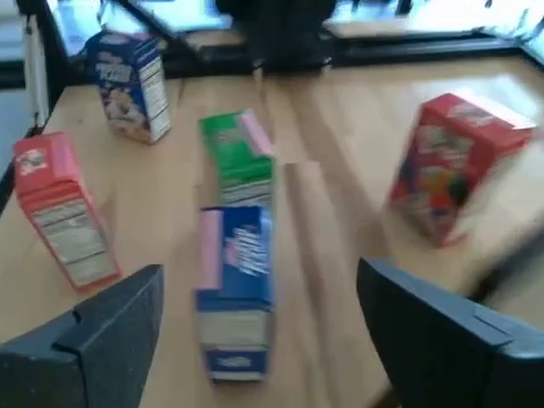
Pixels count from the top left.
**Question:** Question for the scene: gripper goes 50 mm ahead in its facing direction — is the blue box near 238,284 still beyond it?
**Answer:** Yes.

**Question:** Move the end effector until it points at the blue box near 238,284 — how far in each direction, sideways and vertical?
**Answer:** 5 mm left, 50 mm down.

